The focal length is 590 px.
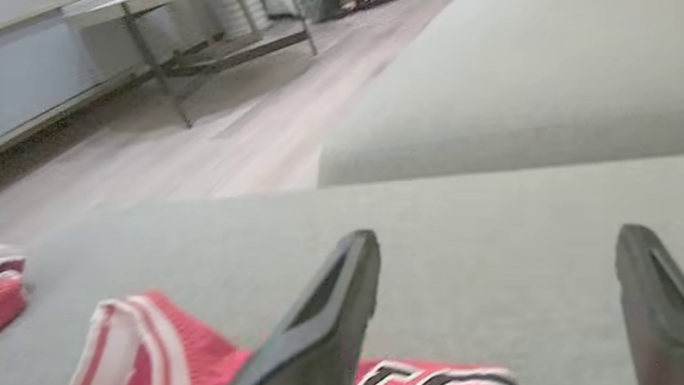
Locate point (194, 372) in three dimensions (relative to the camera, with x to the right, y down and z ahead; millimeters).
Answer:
(-65, 82, 287)

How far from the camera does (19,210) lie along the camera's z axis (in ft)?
6.977

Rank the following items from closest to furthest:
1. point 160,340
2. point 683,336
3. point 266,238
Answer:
point 683,336
point 160,340
point 266,238

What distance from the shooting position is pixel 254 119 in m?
2.158

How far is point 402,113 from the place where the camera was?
2.252ft

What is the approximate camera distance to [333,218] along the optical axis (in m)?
0.460

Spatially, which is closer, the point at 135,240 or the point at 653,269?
the point at 653,269

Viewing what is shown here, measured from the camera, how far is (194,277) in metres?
0.444

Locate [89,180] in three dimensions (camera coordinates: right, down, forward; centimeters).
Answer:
(-79.5, -3.8, 214.7)

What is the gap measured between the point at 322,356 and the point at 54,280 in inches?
20.33

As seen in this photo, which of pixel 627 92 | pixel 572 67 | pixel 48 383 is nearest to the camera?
pixel 48 383

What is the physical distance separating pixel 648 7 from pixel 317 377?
769 millimetres

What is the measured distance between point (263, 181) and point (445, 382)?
1434 mm

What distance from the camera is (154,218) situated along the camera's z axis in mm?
600

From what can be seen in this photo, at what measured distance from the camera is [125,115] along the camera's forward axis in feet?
9.357

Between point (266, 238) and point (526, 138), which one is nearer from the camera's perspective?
point (266, 238)

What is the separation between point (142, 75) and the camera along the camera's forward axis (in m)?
3.204

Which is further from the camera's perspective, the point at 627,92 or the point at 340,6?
the point at 340,6

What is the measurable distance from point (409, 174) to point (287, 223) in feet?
0.675

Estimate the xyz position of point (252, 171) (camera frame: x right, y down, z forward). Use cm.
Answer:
(-23.6, -5.8, 171.7)

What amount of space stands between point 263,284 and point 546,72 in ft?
1.316

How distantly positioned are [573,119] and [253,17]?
3204 mm

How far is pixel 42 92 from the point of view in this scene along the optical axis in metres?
2.549
